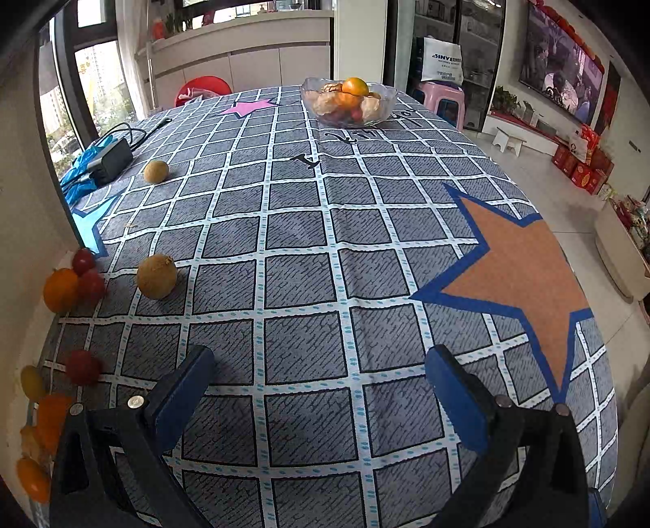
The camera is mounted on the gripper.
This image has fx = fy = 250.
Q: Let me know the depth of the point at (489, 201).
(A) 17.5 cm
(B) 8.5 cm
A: (A)
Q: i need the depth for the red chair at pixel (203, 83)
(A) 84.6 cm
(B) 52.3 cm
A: (A)
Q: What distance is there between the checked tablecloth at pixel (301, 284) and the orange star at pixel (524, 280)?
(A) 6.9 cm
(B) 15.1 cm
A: (B)
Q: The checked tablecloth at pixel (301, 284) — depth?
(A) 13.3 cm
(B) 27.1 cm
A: (A)
